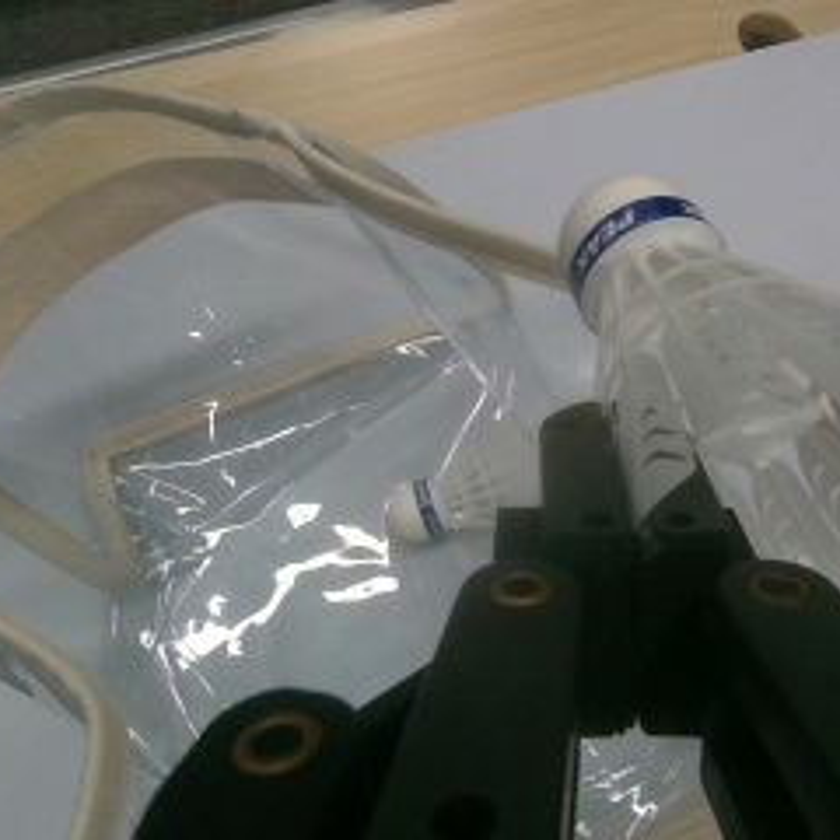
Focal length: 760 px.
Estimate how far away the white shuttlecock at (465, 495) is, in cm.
32.9
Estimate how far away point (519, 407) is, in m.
0.374
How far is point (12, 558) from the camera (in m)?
0.311
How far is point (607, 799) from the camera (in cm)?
32.2
